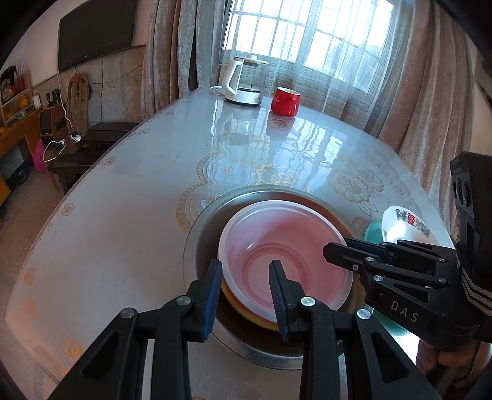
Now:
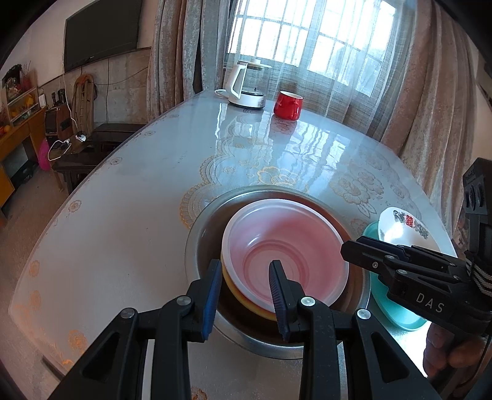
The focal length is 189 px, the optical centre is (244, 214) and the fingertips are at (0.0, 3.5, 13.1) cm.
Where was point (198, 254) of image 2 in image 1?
[196, 258]
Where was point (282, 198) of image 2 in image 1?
[283, 199]
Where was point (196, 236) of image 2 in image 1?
[195, 239]
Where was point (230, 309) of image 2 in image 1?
[229, 317]
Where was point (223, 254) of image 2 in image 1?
[221, 258]
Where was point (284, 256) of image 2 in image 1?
[285, 259]
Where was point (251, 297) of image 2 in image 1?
[249, 306]
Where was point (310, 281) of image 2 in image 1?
[312, 285]
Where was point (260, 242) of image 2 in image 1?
[259, 246]
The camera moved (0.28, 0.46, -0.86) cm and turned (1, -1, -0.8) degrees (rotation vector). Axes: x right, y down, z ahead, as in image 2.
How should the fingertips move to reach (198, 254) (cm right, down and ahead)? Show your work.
Same point in image 1: (196, 258)
Lens distortion: small
Without the rotation = (196, 258) rotated by (-1, 1, 0.8) degrees = (199, 261)
Shift in y = 261 - 254 = 7 px, too small to triangulate
Depth ≈ 14.4 cm
Right of the camera ≈ -3.7 cm
Down from the camera ≈ 3.2 cm
Offset = (right, down, depth) - fingertips = (-3.7, 3.2, 14.4) - (0.0, 3.5, 13.1) = (-3.7, -0.3, 1.3) cm
Between the fingers? maybe
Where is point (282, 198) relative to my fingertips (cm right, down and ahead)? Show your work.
Same point in image 1: (283, 199)
Lens distortion: small
Without the rotation = (283, 199) rotated by (-1, 1, 0.8) degrees = (287, 203)
Shift in x = 287 - 282 = 5 px, too small to triangulate
Depth ≈ 21.4 cm
Right of the camera = (x - centre x) · depth / focal length = (282 - 244) · 21.4 / 189 = 4.3 cm
Down from the camera = (y - centre y) · depth / focal length = (198 - 214) · 21.4 / 189 = -1.8 cm
Offset = (right, down, depth) - fingertips = (4.3, -1.8, 21.4) - (0.0, 3.5, 13.1) = (4.3, -5.3, 8.3) cm
Between the fingers? no
